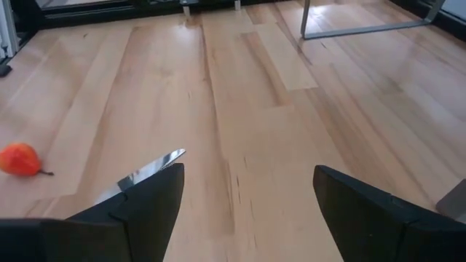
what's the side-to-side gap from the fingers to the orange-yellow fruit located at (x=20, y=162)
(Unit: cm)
21.3 centimetres to the left, approximately.
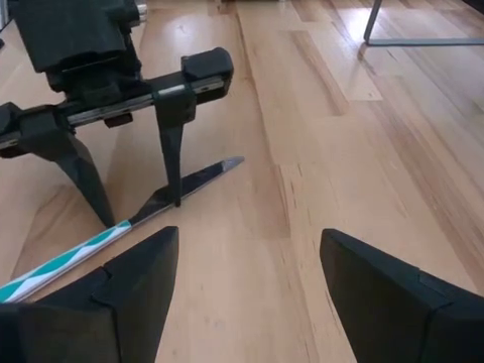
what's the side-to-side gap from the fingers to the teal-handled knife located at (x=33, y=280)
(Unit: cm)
13.0 centimetres to the left, approximately.
